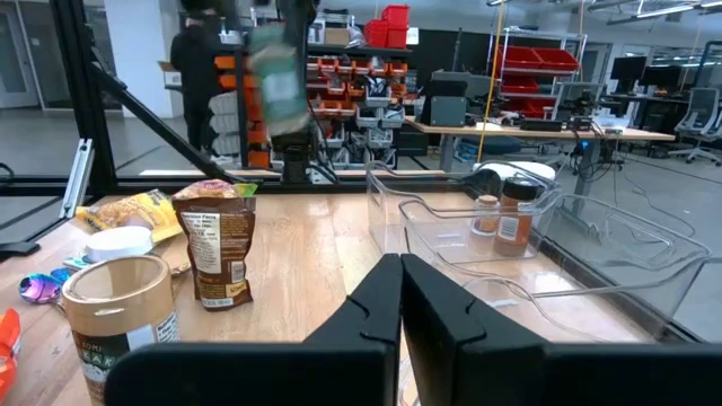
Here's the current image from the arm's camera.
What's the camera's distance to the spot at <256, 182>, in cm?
Estimated at 73.2 centimetres.
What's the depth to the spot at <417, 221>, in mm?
Close to 460 millimetres.
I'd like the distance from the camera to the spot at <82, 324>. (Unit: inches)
It's about 8.4 inches away.
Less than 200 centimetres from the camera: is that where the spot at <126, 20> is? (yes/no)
No
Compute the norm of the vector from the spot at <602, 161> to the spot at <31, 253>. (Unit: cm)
The distance is about 324.7 centimetres.
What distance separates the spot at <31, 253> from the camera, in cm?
That's 47.3 centimetres.
